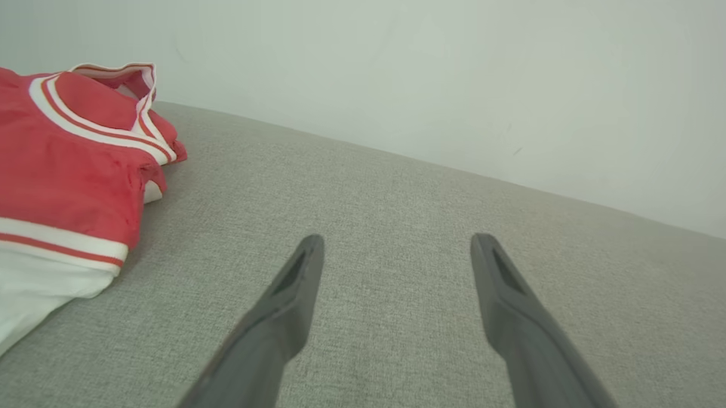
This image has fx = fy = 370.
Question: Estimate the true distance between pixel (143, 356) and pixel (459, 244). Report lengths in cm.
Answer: 23.1 centimeters

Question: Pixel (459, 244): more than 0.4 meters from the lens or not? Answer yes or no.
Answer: no

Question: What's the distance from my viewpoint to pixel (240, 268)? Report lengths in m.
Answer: 0.240 meters

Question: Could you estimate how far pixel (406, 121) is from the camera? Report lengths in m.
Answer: 0.621 meters

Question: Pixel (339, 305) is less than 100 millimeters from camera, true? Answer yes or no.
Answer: no

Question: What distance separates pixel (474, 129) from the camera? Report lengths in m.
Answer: 0.618 meters

